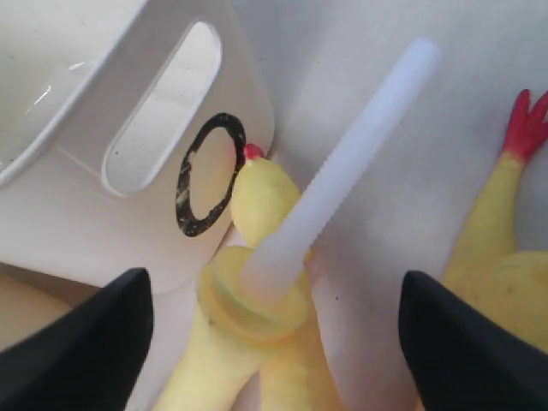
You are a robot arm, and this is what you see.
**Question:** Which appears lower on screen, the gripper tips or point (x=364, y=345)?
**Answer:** In the shot, point (x=364, y=345) appears lower than the gripper tips.

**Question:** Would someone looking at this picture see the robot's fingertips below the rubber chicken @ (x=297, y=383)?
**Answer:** No.

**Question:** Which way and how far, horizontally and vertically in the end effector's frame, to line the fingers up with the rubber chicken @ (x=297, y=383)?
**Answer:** The in-plane displacement from the gripper axis to the rubber chicken @ (x=297, y=383) amounts to 0.7 cm to the right and 4.1 cm down.

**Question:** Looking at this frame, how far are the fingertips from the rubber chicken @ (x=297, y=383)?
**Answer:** Measured from the fingertips, the rubber chicken @ (x=297, y=383) is 4.3 cm away.

